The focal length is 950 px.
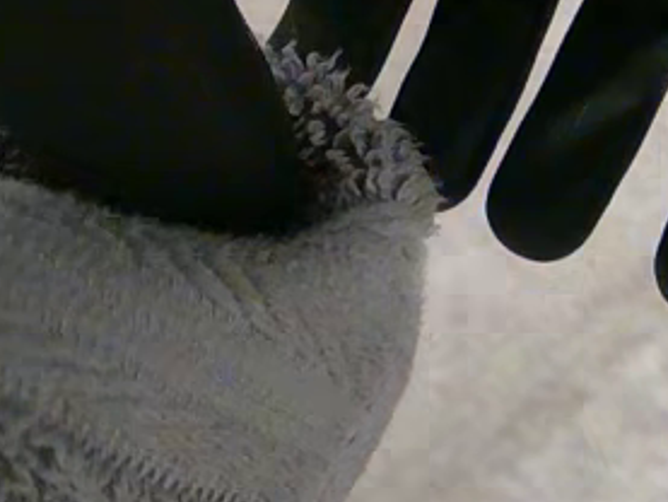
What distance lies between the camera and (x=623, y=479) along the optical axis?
576 mm

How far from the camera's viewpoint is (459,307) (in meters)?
0.675

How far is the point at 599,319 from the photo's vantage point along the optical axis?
635mm

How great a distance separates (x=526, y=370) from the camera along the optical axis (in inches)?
24.92

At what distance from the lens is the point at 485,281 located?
0.679 m

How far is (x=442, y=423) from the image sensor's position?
63.3cm

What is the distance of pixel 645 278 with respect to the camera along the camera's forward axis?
64.0cm

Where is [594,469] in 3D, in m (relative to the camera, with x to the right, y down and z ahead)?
(0.165, 0.138, 0.585)

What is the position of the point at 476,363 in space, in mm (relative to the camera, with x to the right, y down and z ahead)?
(98, 77, 647)

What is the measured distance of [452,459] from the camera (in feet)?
2.024

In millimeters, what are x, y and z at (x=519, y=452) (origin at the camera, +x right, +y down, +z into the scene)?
(121, 131, 605)

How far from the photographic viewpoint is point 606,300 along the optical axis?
25.26 inches
